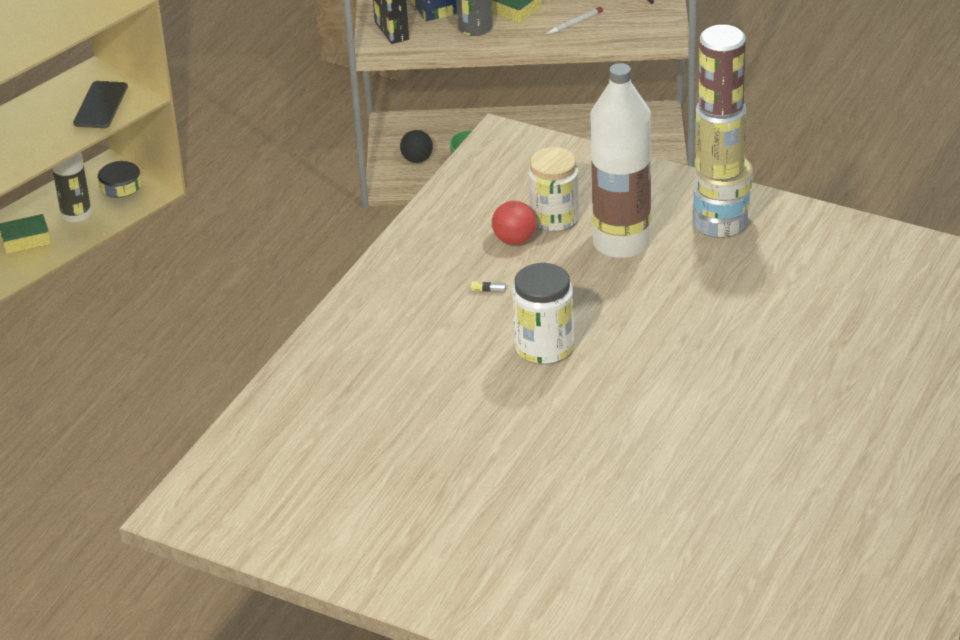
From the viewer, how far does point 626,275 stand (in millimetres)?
3807

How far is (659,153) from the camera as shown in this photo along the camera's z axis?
16.691 feet

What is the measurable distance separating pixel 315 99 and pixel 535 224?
1548 mm

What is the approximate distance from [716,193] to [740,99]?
158 millimetres

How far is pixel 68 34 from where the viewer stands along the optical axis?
15.413ft

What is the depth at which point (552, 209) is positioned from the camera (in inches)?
152.20

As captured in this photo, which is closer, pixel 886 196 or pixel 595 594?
pixel 595 594

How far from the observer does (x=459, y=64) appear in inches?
189.11

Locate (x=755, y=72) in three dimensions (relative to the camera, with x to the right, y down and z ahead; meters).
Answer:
(0.576, -0.518, 5.318)

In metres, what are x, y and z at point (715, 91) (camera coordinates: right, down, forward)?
(0.344, -0.333, 3.712)

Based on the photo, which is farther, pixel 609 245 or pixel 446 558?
pixel 609 245

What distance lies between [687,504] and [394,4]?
1.684 m

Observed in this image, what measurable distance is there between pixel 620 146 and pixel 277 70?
182.7 centimetres

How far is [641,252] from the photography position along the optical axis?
12.624ft

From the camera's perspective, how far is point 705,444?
3508mm

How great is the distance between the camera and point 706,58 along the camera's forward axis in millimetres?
3686

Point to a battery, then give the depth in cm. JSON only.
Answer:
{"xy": [488, 286], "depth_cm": 378.1}

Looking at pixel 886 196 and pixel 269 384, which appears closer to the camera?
pixel 269 384
